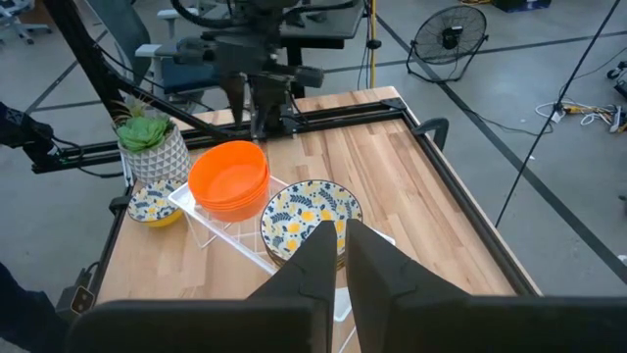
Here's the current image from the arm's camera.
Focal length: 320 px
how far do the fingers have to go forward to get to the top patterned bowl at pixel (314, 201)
The forward distance from the fingertips along the approach axis to the top patterned bowl at pixel (314, 201) is 29.7 cm.
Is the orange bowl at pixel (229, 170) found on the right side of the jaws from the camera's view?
No
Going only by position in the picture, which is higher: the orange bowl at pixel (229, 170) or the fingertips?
In the picture, the orange bowl at pixel (229, 170) appears higher than the fingertips.
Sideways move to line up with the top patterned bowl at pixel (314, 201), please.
To line the gripper up with the top patterned bowl at pixel (314, 201), it needs to move 0.5 cm left.
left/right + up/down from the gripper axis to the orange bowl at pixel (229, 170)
The in-plane displacement from the gripper axis to the orange bowl at pixel (229, 170) amounts to 14.5 cm left and 11.7 cm down.
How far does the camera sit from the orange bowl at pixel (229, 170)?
From the viewpoint of this photo, the orange bowl at pixel (229, 170) is 52.9 cm away.
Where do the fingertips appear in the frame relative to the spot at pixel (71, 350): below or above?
In the frame, the fingertips are above the spot at pixel (71, 350).
